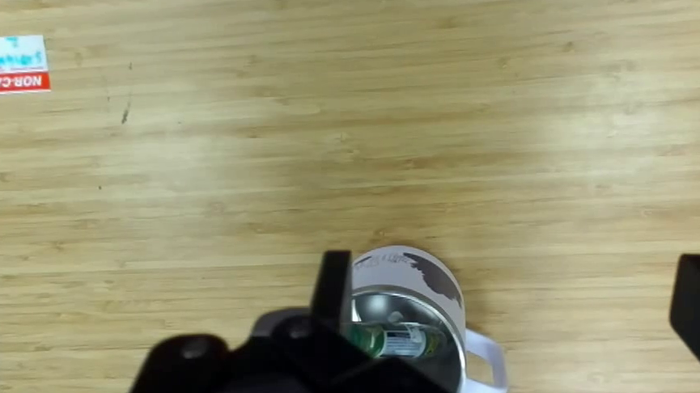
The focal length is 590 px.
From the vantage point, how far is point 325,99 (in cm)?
38.4

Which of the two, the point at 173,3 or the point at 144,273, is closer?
the point at 173,3

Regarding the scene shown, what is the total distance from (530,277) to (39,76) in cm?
35.3

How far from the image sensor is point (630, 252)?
1.194 ft

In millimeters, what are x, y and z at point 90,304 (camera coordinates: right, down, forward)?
(-185, 78, 444)

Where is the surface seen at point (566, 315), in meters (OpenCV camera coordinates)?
(0.142, 0.079, 0.380)

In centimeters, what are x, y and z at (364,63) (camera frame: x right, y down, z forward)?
(1.0, -8.4, 37.5)

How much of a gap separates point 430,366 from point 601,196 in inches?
6.03

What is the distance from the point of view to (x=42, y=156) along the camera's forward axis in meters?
0.429

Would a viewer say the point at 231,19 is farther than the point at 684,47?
Yes

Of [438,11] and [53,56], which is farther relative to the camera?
[53,56]

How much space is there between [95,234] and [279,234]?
0.132m

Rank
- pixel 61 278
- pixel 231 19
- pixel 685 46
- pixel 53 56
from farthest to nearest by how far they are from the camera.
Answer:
pixel 61 278 > pixel 53 56 > pixel 231 19 > pixel 685 46

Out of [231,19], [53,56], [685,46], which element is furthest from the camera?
[53,56]

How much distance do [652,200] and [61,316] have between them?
0.415 meters

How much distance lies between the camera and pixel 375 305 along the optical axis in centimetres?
31.3

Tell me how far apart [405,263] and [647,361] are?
0.179 meters

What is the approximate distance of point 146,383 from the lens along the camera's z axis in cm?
10.2

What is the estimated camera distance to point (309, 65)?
1.252 feet

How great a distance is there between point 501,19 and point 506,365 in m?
0.226

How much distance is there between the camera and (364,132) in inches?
15.06

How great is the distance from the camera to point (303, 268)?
408 mm

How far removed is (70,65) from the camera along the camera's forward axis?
0.413m
